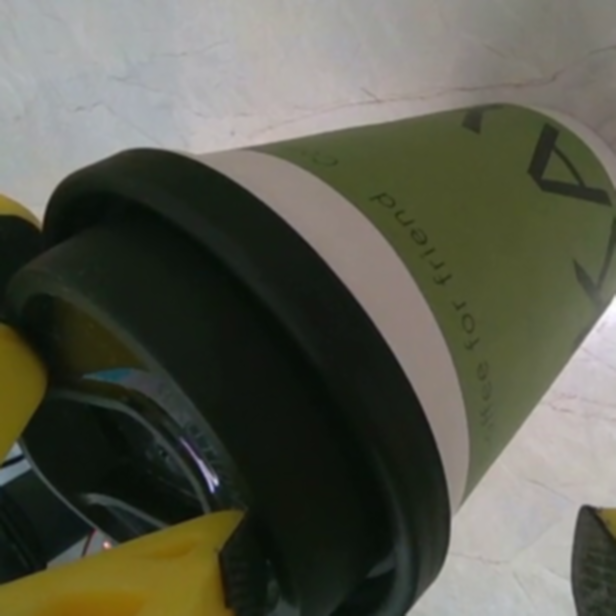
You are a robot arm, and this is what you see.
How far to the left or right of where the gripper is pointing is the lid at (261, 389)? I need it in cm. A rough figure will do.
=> Left: 2 cm.
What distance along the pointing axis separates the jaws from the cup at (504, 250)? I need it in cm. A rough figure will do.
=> 4 cm.
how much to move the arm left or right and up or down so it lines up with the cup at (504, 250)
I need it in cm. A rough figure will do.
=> Right: 1 cm and up: 3 cm.
